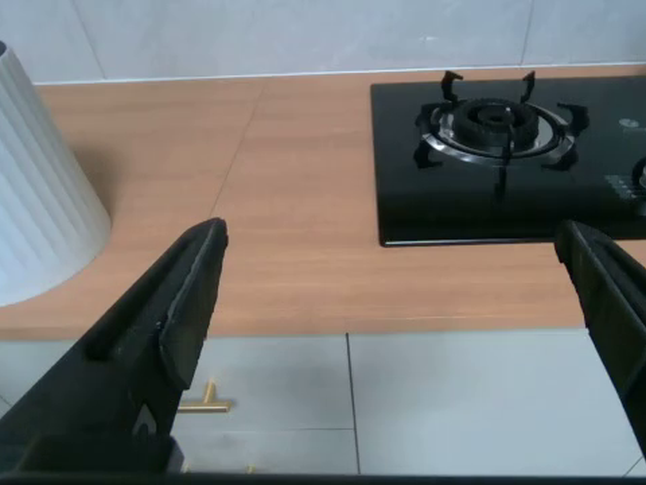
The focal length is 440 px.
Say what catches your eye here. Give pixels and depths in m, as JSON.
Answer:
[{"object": "holder", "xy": [0, 175], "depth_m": 0.387}, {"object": "hob", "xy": [540, 148], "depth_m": 0.548}]

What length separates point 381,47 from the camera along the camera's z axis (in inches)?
30.93

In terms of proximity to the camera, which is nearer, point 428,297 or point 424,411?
point 428,297

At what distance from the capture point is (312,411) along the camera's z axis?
549 mm

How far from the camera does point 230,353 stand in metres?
0.458

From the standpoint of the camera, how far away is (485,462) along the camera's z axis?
0.611 metres

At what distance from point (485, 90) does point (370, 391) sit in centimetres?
49.3

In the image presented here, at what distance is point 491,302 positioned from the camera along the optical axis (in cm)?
39.7

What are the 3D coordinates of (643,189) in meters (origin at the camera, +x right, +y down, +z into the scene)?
(0.377, -0.063, 0.483)

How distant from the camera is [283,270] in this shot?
44.6 centimetres

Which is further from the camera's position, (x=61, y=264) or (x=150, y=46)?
(x=150, y=46)

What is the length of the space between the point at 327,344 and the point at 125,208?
295 millimetres

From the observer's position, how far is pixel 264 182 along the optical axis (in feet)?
1.808

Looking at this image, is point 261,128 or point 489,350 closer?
point 489,350

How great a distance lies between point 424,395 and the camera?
1.638 feet

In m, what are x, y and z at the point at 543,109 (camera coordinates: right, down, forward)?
(0.322, -0.194, 0.615)

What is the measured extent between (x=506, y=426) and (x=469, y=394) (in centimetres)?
9.7

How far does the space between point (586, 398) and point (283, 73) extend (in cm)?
71.7
